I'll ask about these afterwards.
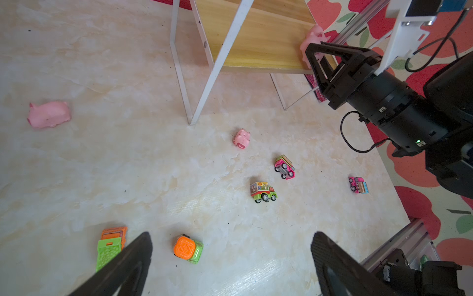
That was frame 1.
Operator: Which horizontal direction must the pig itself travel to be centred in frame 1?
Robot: Right
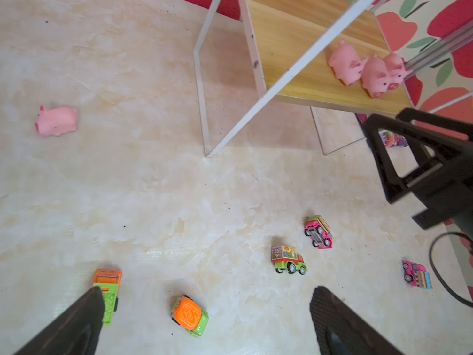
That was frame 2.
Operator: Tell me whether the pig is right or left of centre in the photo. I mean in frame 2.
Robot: Right
